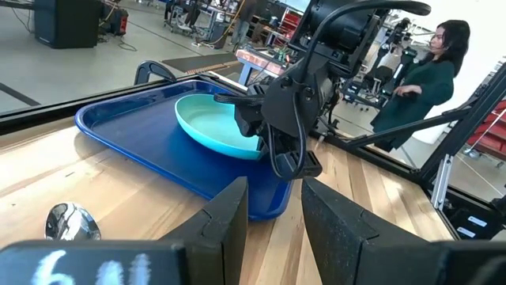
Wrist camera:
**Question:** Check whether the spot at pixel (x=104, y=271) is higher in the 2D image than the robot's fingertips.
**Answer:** No.

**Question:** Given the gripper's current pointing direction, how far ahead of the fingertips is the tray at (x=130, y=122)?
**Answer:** 34.6cm.

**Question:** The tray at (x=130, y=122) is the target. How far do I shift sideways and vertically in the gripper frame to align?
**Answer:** 23.3cm left, 6.3cm down.

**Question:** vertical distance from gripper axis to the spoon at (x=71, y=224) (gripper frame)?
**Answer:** 9.8cm down.

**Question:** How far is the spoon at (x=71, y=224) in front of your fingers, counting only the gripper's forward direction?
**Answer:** 10.3cm.

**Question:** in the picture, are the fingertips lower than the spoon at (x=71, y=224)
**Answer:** No.

